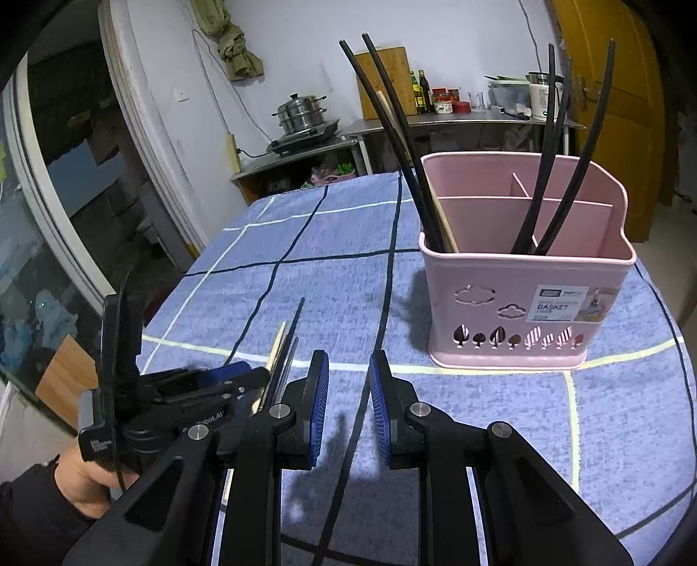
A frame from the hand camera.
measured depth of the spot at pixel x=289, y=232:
40 centimetres
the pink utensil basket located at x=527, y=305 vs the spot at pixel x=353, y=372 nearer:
the pink utensil basket located at x=527, y=305
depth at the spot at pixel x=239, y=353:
25 centimetres
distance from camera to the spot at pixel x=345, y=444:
16 centimetres
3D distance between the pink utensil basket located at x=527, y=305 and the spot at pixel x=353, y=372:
13 centimetres
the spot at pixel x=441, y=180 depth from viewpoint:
17 centimetres
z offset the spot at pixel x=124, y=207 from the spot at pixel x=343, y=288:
156 centimetres
